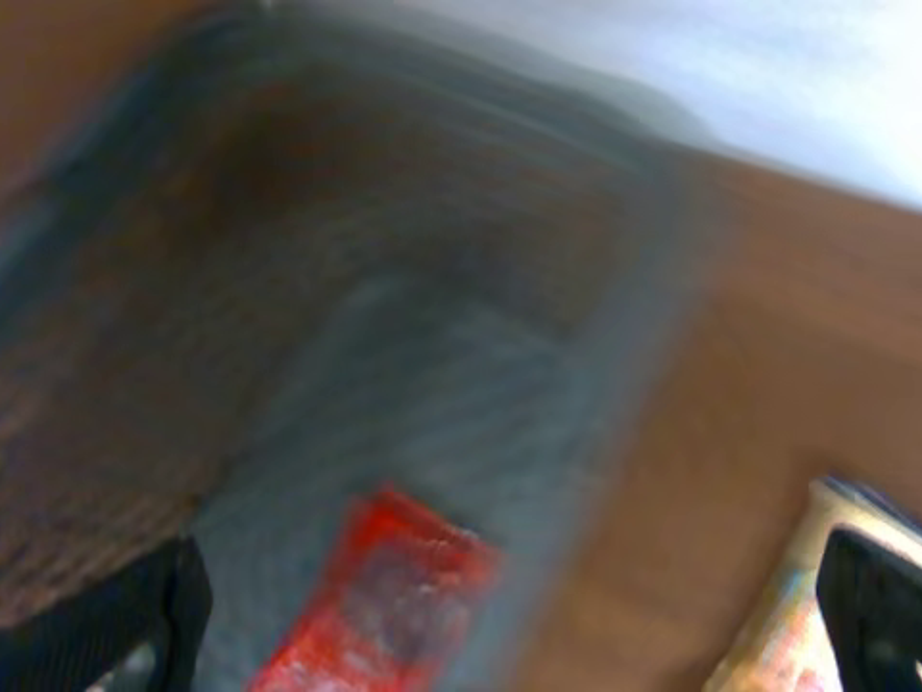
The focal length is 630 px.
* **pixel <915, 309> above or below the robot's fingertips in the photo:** Above
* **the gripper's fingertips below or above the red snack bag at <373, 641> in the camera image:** Above
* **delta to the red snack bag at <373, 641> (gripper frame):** Left by 10.4 cm, down by 31.6 cm and forward by 23.9 cm
